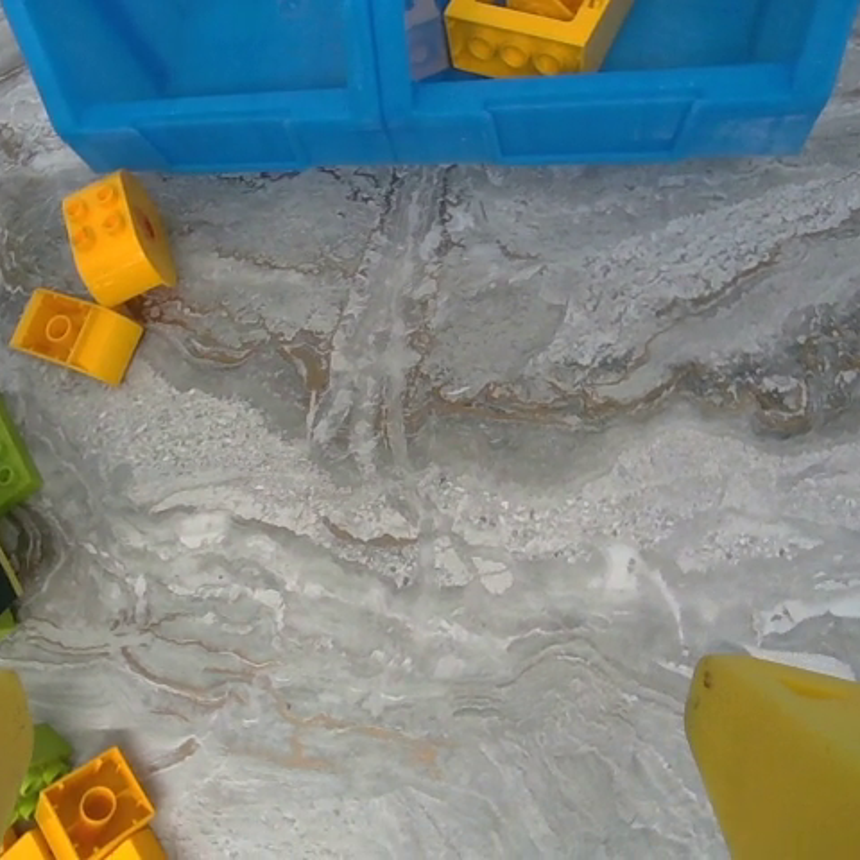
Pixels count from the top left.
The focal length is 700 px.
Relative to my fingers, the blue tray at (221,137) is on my left.
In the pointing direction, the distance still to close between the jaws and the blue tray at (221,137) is 25 cm.
